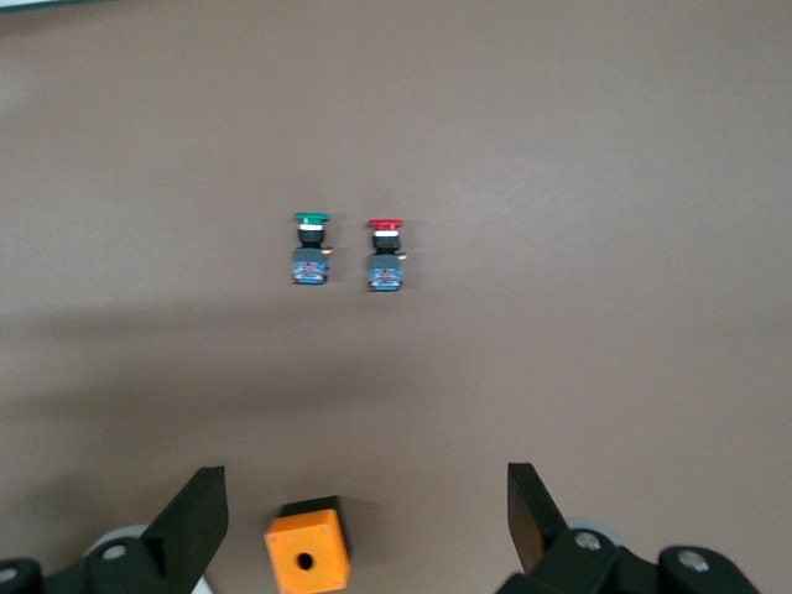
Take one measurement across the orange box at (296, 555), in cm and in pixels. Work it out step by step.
True size ≈ 8.4 cm
Edges: (271, 560), (345, 546)
Size in pixels = √((345 - 271)² + (560 - 546)²) = 75 px
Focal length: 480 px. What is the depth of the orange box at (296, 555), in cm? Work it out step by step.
Distance from the camera = focal length · true size / size in pixels = 480 · 8.4 / 75 = 53.8 cm
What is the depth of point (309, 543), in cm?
52.8
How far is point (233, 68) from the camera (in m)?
0.534
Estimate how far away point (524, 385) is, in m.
0.555
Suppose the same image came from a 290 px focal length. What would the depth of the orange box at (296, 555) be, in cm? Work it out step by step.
Distance from the camera = focal length · true size / size in pixels = 290 · 8.4 / 75 = 32.5 cm
